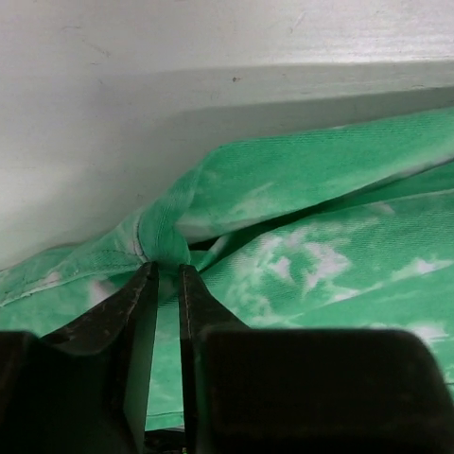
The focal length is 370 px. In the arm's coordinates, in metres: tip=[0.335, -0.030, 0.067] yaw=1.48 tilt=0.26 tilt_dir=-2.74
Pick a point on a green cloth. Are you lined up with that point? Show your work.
Green cloth: at (392, 254)
Going straight down, the gripper lands at: (171, 254)
Offset right in the image ≈ 0.092 m
Offset up in the image ≈ 0.001 m
Image right, in the arm's axes = (cos(yaw), sin(yaw)) = (cos(1.48), sin(1.48)) = (0.091, 0.996)
Image up, in the arm's axes = (-sin(yaw), cos(yaw)) = (-0.996, 0.091)
Move = offset right × image right + offset up × image up = 0.092 × (0.091, 0.996) + 0.001 × (-0.996, 0.091) = (0.007, 0.092) m
New position = tip + move = (0.335, -0.030) + (0.007, 0.092) = (0.342, 0.062) m
Length of the move = √(0.007² + 0.092²) = 0.092 m
Lined up (within 0.02 m)? 0.092 ≥ 0.02, so no
